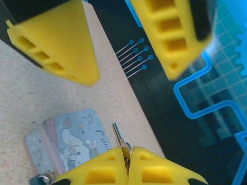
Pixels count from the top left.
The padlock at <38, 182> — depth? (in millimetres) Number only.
301
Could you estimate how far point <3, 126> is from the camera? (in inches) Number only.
12.8
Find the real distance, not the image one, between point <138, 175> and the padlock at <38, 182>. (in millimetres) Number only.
297
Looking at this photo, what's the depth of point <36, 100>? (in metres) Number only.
0.396
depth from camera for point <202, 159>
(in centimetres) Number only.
61.9
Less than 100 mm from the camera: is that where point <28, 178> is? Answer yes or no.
no
